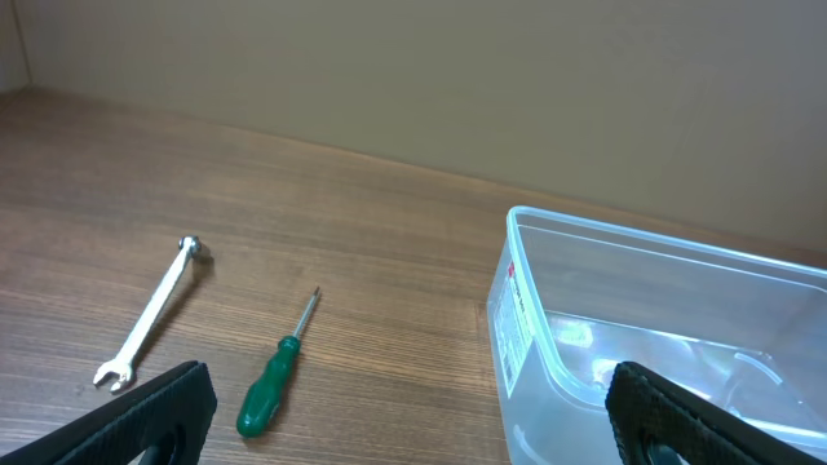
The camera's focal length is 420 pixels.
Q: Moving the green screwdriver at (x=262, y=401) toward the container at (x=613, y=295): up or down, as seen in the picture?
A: up
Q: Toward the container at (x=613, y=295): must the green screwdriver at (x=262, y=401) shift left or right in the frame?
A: right
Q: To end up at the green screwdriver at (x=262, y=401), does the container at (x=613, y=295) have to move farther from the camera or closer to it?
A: closer
